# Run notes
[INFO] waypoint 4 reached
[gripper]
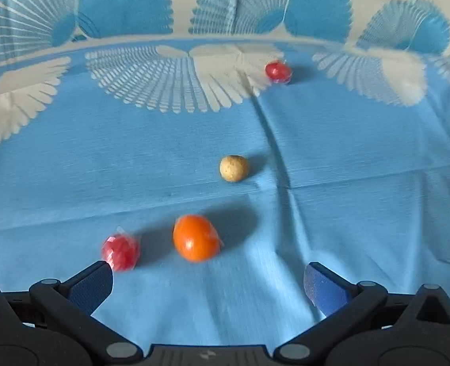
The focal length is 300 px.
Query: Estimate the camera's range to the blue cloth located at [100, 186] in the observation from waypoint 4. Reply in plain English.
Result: 25.5 centimetres or so.
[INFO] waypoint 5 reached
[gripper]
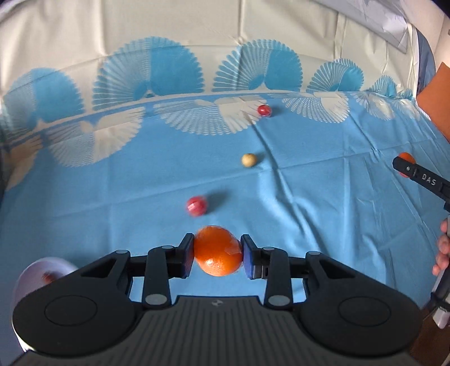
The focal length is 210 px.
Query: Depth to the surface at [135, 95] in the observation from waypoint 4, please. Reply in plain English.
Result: About 32.1 centimetres.
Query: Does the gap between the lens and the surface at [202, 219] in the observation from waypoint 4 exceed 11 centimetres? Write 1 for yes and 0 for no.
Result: 1
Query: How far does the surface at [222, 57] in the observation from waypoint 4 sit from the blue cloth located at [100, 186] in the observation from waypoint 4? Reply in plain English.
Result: Straight line: 23.3 centimetres.
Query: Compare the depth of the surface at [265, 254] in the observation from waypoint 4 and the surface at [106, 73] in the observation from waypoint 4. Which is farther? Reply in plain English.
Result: The surface at [106, 73] in the observation from waypoint 4, I'd say.
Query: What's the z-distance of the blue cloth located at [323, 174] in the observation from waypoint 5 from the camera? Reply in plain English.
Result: 36.9 centimetres, roughly.
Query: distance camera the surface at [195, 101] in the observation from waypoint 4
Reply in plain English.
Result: Depth: 32.1 centimetres.
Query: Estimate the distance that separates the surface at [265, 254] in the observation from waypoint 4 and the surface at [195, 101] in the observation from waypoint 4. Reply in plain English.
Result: Roughly 18.4 centimetres.
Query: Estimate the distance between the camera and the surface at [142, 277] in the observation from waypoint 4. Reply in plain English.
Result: Roughly 21.6 centimetres.
